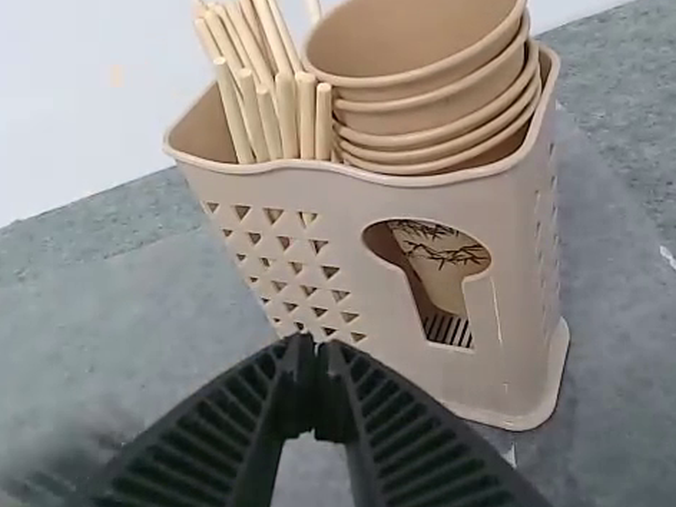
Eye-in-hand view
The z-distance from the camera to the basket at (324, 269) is 0.28 metres.
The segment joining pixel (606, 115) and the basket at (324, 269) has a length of 0.28 metres.
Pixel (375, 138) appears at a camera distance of 0.21 metres.
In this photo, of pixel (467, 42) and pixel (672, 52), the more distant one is pixel (672, 52).
